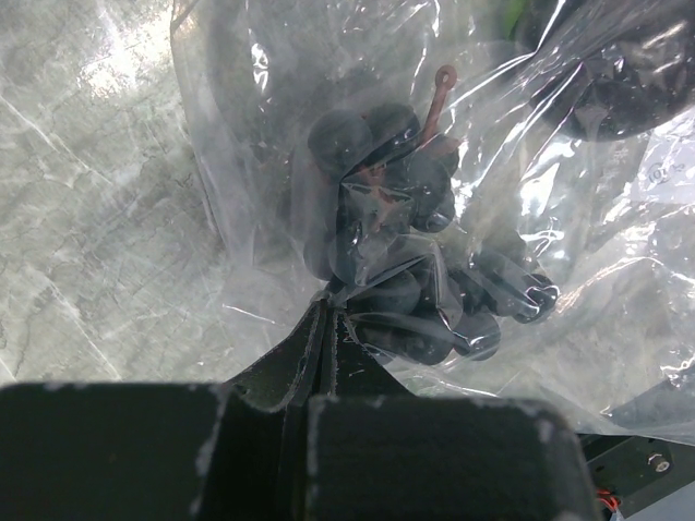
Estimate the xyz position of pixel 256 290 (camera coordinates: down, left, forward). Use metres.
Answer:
(0.013, 0.039, 0.183)

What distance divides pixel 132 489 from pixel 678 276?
27.6 centimetres

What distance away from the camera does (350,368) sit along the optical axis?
8.9 cm

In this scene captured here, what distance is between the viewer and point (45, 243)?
0.512 ft

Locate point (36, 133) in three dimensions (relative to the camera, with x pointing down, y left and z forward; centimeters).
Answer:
(-4.2, 10.3, 14.0)

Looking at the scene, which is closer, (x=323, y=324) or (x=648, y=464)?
(x=323, y=324)

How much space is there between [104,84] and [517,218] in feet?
0.55

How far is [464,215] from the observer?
182 mm

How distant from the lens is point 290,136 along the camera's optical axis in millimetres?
156

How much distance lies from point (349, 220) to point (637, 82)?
11.3cm

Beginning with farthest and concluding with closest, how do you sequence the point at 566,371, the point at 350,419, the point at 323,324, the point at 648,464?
the point at 648,464
the point at 566,371
the point at 323,324
the point at 350,419

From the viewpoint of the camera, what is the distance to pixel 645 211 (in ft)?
0.67

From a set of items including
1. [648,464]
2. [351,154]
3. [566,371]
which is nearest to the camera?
[351,154]

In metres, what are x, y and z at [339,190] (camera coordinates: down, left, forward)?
(-0.025, 0.003, 0.154)

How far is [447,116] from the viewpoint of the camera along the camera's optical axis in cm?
16.2

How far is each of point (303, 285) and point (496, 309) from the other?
81mm

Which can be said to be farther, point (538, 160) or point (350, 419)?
point (538, 160)

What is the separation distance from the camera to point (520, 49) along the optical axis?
0.509 feet

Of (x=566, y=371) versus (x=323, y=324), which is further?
(x=566, y=371)

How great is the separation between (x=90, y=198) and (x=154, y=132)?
3.5 cm

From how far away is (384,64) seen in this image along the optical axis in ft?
0.50

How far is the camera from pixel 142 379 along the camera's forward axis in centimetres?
19.2
